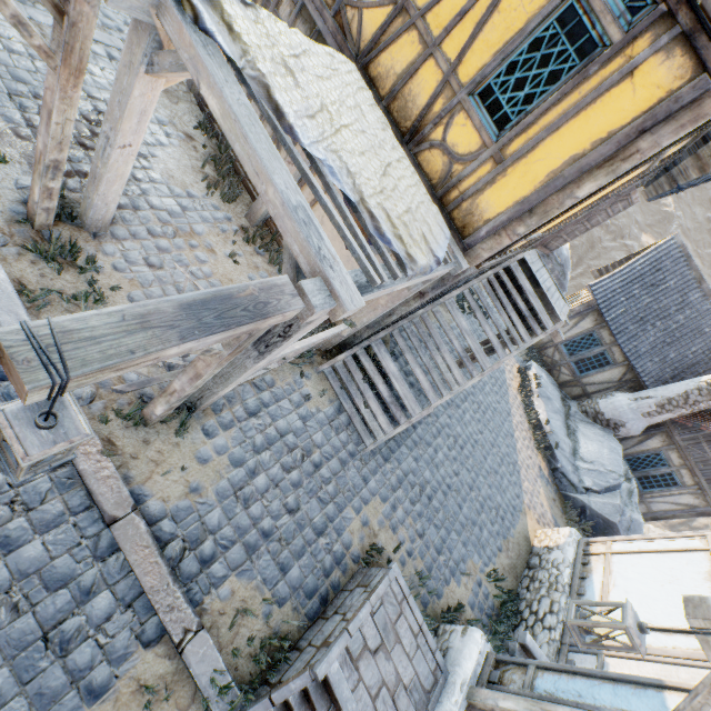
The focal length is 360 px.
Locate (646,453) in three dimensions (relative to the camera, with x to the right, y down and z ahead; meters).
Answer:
(11.37, 3.85, 13.91)

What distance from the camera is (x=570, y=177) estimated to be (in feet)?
13.7

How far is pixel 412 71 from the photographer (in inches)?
187

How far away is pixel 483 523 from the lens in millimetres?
8062

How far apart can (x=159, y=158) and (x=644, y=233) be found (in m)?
68.2

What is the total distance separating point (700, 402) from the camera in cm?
1204

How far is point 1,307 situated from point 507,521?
10089mm

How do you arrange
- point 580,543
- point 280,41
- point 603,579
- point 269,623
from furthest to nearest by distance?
point 580,543 → point 603,579 → point 269,623 → point 280,41

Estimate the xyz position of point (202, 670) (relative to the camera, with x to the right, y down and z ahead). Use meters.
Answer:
(-1.55, 3.20, 3.62)

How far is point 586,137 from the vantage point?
4.02m

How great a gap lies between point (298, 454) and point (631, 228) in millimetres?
63729

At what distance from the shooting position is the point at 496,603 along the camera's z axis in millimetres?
7238

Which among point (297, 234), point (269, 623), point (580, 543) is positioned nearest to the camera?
point (297, 234)

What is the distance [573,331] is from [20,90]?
16.8m

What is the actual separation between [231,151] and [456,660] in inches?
368

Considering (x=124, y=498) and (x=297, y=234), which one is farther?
(x=124, y=498)

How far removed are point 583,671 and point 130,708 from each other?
193 inches

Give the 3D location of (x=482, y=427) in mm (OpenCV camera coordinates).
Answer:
(3528, 1987, 9859)

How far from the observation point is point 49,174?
3680 mm

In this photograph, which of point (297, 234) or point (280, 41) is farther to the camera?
point (280, 41)

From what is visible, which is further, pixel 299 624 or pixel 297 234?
pixel 299 624

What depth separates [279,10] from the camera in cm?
559

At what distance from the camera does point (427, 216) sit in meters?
4.45
